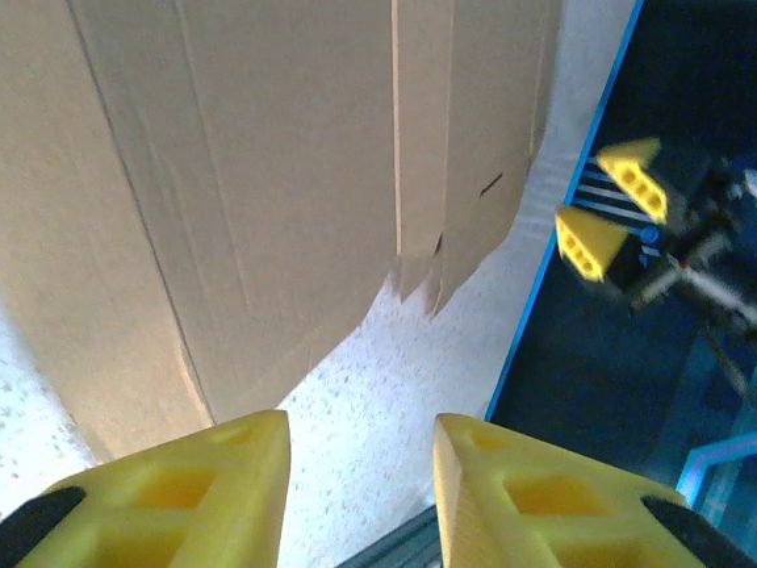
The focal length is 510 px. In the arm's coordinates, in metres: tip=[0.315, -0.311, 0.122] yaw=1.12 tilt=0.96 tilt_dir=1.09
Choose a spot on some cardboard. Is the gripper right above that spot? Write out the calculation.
Cardboard: pixel (29, 172)
Spot straight below the gripper: (60, 265)
Error right in the picture ≈ 0.000 m
Error up in the picture ≈ 0.029 m
Picture right, in the arm's axes = (cos(yaw), sin(yaw)) = (cos(1.12), sin(1.12)) = (0.436, 0.900)
Picture up, in the arm's axes = (-sin(yaw), cos(yaw)) = (-0.900, 0.436)
Move = error right × picture right + error up × picture up = 0.000 × (0.436, 0.900) + 0.029 × (-0.900, 0.436) = (-0.026, 0.013) m
New position = tip + move = (0.315, -0.311) + (-0.026, 0.013) = (0.289, -0.298) m
Length of the move = √((-0.026)² + 0.013²) = 0.029 m
Lined up (within 0.02 m)? 0.029 ≥ 0.02, so no
